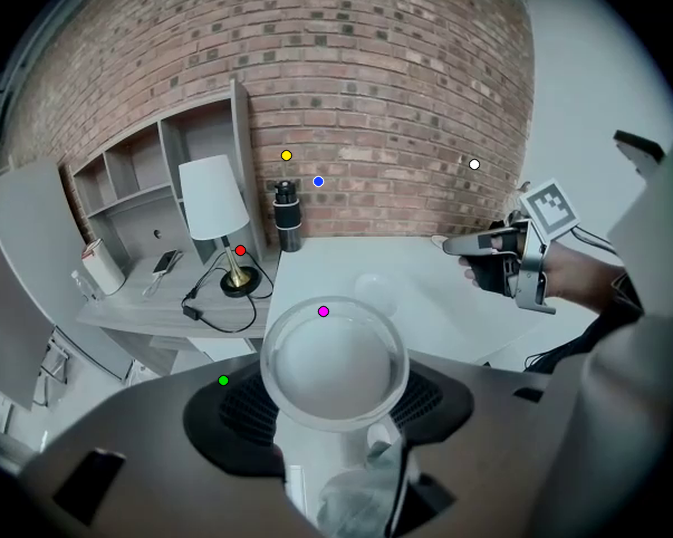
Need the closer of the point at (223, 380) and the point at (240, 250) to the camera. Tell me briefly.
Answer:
It looks like the point at (223, 380) is nearer.
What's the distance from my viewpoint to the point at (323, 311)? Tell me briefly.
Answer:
It's roughly 7.9 centimeters from the lens.
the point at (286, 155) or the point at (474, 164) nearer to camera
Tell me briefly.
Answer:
Looks like the point at (286, 155).
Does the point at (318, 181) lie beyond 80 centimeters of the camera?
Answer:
Nope
